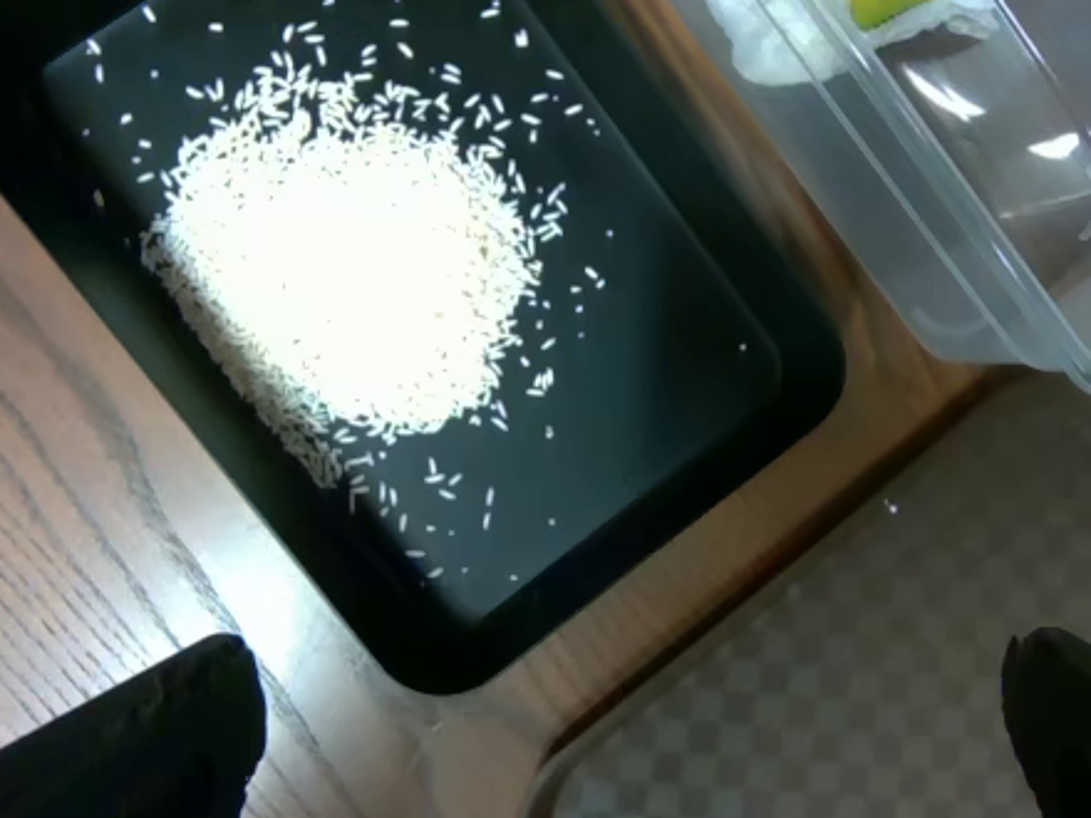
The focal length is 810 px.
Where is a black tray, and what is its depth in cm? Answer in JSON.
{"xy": [702, 368], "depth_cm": 30.8}
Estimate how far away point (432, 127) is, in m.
0.294
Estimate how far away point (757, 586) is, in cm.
31.4
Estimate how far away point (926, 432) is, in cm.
32.3
